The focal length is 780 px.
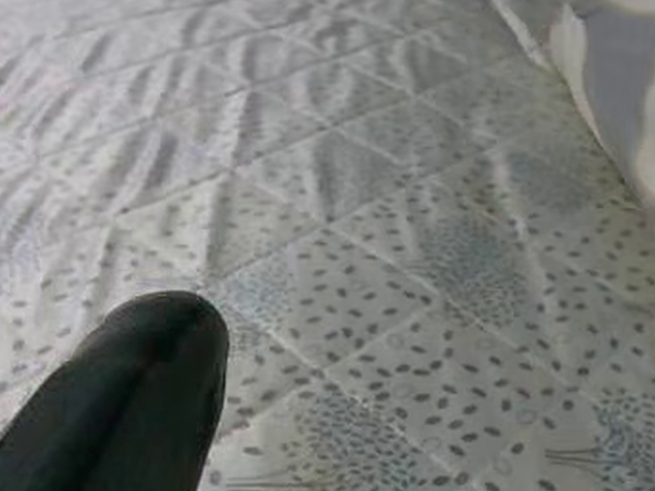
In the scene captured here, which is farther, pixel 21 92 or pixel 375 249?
pixel 21 92

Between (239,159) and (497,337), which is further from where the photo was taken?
(239,159)

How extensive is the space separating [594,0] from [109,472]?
0.66 metres

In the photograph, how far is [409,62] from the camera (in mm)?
733

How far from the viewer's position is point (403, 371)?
0.42 metres

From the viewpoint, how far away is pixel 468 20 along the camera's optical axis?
0.82m

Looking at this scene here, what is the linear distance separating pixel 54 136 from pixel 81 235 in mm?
135

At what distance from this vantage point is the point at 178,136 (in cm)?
62.0

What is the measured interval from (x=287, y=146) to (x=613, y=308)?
27.7 cm

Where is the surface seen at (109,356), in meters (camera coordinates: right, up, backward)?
(-0.022, -0.011, -0.081)

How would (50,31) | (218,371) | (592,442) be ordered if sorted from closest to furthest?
(218,371) < (592,442) < (50,31)

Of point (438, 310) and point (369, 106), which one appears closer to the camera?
point (438, 310)

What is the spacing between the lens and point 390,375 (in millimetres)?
415

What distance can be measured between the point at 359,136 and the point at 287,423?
0.29 m

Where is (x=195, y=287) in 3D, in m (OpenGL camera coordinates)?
(-0.077, -0.026, -0.474)

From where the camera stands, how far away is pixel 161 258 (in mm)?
498

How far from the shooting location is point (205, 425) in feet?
0.32

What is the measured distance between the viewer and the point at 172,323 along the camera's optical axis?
0.293 ft

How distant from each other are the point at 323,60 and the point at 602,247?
336 mm

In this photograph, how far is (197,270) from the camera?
488mm

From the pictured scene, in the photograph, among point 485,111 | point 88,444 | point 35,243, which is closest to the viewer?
point 88,444

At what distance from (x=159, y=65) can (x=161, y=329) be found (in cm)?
66.6

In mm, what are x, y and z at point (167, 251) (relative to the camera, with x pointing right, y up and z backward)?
(-99, -4, -505)
